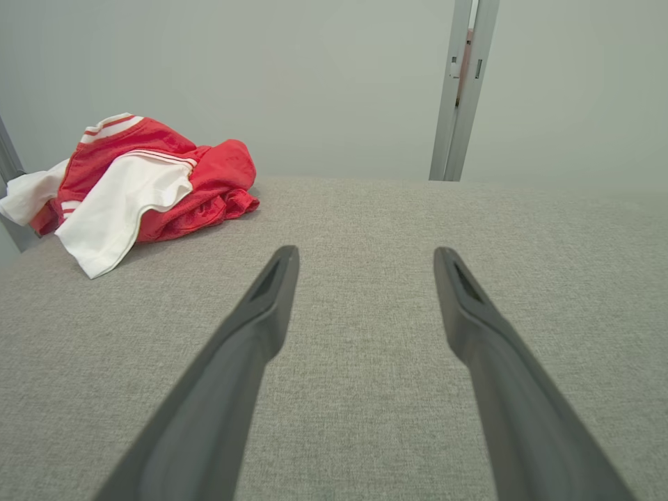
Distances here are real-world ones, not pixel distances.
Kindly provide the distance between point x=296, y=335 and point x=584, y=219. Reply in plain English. The direct distance between point x=296, y=335 and point x=584, y=219 works out to 345 mm.
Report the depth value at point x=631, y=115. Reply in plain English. The z-distance from the camera to point x=631, y=115 is 662 mm.
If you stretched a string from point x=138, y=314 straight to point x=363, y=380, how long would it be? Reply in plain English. The straight-line distance between point x=138, y=314 and point x=363, y=380 is 173 mm.
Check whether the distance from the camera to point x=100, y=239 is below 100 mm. no
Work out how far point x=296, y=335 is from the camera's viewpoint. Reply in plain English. The camera sees point x=296, y=335 at a depth of 239 mm.
